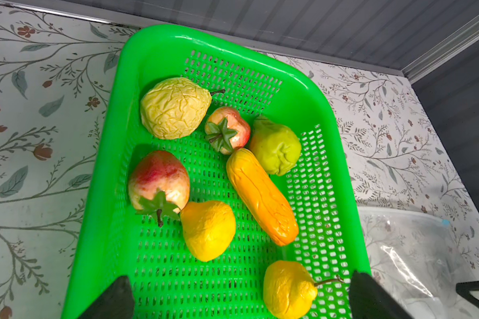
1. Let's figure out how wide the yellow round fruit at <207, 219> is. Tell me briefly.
2.1 inches, roughly.
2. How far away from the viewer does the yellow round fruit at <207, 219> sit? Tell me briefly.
Somewhere near 10.4 inches.
